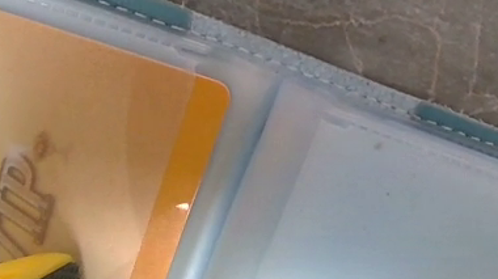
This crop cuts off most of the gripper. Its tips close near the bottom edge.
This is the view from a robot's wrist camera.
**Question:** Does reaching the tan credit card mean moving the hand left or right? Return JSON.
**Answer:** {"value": "left"}

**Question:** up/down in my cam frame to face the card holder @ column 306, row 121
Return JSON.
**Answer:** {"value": "up"}

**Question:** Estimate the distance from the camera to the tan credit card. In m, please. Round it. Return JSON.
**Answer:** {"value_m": 0.09}

